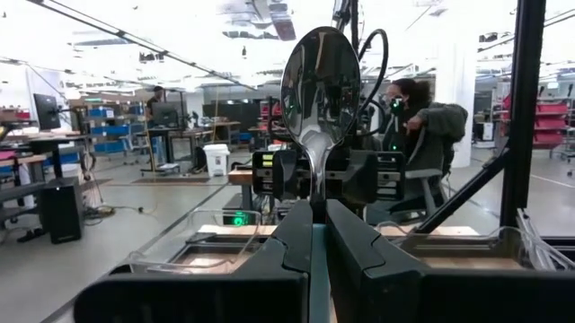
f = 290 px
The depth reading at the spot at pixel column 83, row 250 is 2.71 m.
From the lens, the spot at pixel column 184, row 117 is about 5.50 m away.
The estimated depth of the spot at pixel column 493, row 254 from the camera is 0.62 m.
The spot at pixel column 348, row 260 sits 0.07 m from the camera.
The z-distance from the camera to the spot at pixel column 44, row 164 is 3.60 m.
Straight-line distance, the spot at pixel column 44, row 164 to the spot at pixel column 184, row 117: 2.36 m.
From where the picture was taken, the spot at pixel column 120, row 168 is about 5.61 m away.
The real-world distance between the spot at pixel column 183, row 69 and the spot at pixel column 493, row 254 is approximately 5.70 m.
